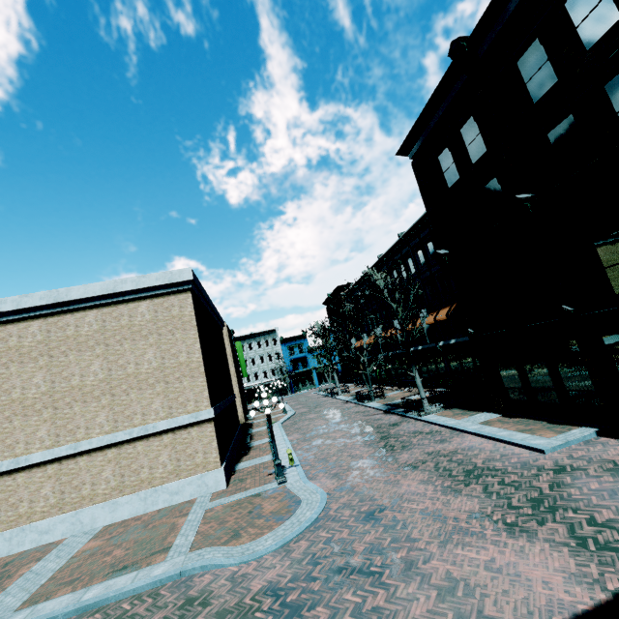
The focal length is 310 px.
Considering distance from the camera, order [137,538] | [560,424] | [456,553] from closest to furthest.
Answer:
[456,553] < [137,538] < [560,424]

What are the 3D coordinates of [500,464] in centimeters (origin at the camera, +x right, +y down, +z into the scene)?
(615, 500, 997)

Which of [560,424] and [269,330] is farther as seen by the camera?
[269,330]

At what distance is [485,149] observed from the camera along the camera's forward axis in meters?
13.1

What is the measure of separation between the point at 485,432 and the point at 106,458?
52.8 feet

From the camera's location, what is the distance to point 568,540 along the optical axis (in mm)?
6094

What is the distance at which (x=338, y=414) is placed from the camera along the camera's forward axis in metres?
26.2

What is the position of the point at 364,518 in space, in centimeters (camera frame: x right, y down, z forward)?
(154, 589, 870)

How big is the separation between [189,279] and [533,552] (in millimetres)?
15270

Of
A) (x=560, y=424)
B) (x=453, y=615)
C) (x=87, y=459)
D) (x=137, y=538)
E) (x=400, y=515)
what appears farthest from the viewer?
(x=87, y=459)

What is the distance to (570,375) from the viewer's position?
448 inches

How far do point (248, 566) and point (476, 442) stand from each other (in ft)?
31.1

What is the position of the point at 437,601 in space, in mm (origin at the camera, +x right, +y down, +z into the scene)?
(2245, 5108, 5422)

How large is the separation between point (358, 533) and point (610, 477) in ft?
21.5

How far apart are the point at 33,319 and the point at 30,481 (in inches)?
270

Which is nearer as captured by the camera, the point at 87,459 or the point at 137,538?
the point at 137,538

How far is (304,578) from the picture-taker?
6828 mm

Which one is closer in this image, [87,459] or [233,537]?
[233,537]

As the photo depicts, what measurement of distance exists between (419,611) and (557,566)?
2637 mm

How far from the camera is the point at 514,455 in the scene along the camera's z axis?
10438 millimetres

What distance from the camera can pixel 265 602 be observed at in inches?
252

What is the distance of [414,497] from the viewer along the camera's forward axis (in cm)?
920

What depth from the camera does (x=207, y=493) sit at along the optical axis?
536 inches
